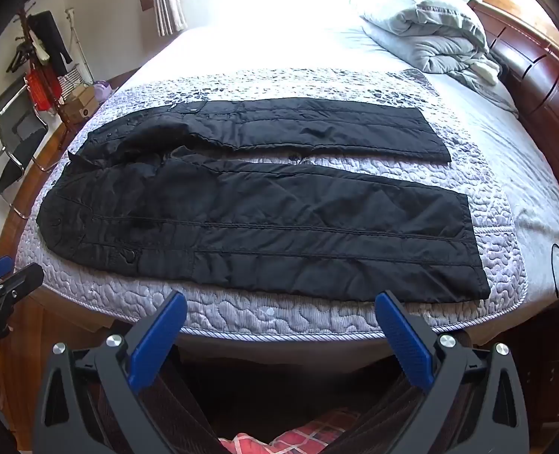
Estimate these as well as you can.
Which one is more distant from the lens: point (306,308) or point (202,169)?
Point (202,169).
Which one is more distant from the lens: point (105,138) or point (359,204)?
Point (105,138).
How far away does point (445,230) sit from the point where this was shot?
Approximately 30.3 cm.
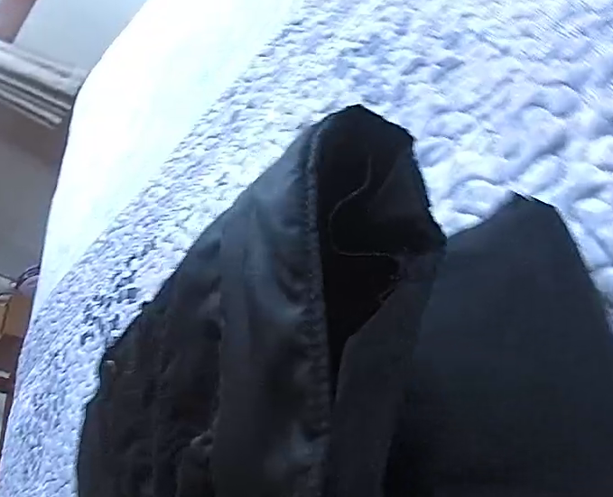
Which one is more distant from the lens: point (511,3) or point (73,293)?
Point (73,293).
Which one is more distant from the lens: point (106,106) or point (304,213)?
Point (106,106).
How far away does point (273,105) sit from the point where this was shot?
Approximately 49.7 cm.
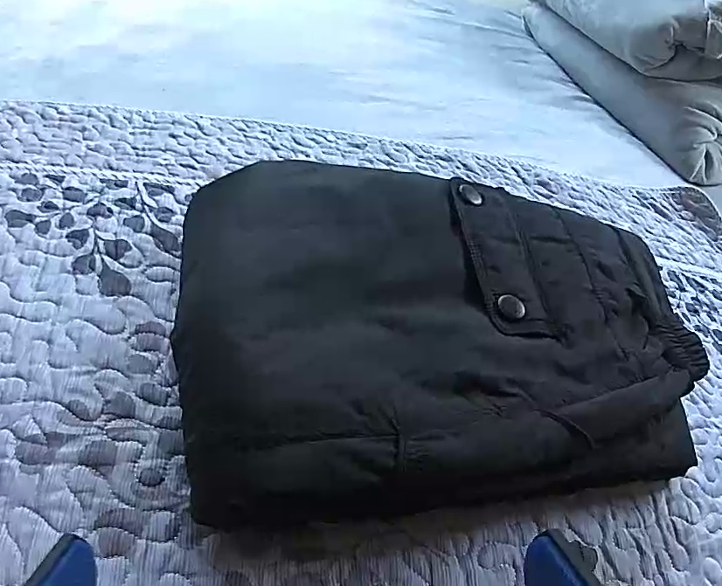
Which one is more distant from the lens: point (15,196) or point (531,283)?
Point (15,196).
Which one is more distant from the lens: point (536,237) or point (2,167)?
Point (2,167).
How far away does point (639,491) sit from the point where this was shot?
Approximately 29.1 cm.
